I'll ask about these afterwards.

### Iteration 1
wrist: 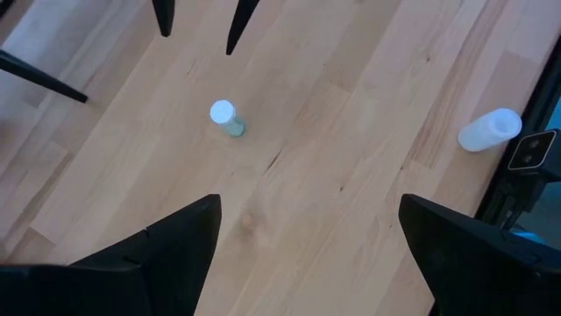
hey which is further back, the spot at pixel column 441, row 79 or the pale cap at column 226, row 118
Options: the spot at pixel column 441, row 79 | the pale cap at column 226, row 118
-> the spot at pixel column 441, row 79

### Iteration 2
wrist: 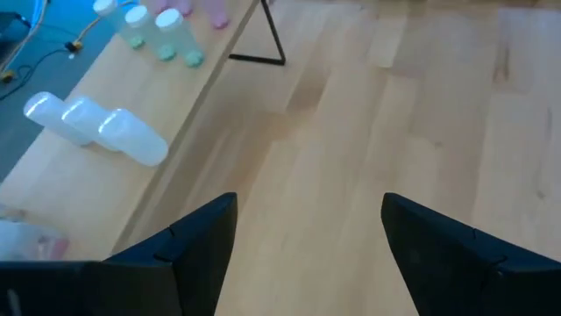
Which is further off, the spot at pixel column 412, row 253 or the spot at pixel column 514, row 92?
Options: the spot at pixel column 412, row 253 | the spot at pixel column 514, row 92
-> the spot at pixel column 514, row 92
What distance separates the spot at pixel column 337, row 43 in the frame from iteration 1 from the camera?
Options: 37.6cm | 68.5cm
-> 37.6cm
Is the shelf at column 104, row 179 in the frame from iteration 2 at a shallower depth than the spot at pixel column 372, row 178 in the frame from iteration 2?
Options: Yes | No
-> Yes
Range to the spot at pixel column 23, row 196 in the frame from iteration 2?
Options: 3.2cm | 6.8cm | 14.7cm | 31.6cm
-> 31.6cm
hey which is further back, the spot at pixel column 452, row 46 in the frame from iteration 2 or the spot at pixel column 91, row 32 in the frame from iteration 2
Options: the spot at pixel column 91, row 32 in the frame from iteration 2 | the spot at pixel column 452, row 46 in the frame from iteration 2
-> the spot at pixel column 91, row 32 in the frame from iteration 2
